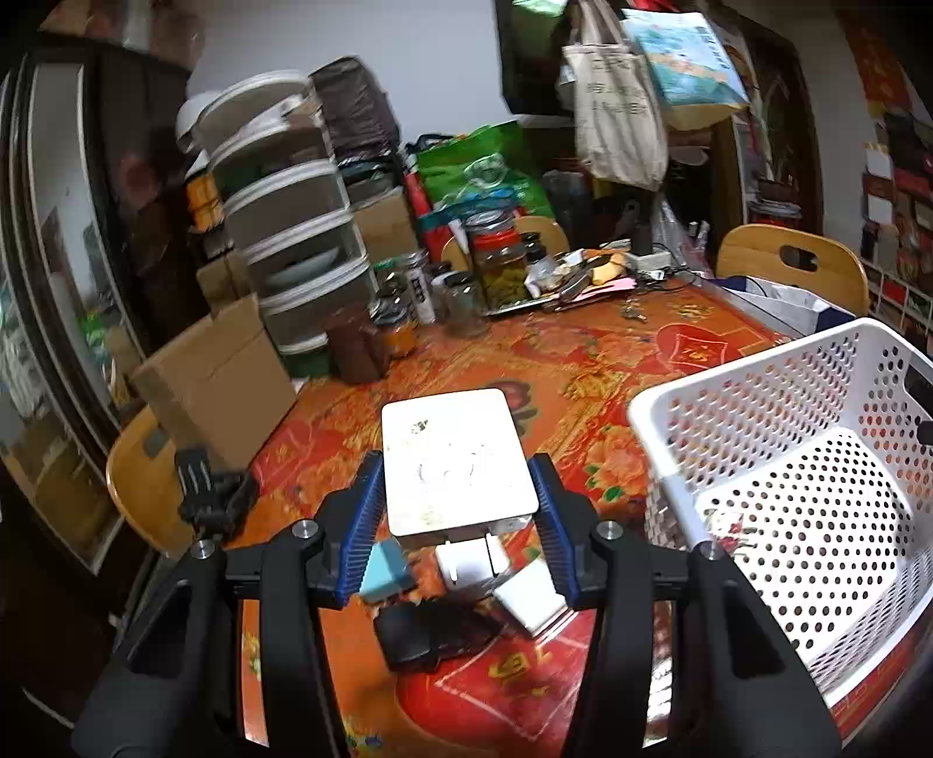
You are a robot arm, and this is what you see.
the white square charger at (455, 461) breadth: 44 mm.
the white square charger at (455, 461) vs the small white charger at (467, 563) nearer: The white square charger.
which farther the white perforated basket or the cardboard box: The cardboard box.
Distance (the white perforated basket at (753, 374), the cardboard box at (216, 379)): 600 mm.
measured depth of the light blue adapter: 243 mm.
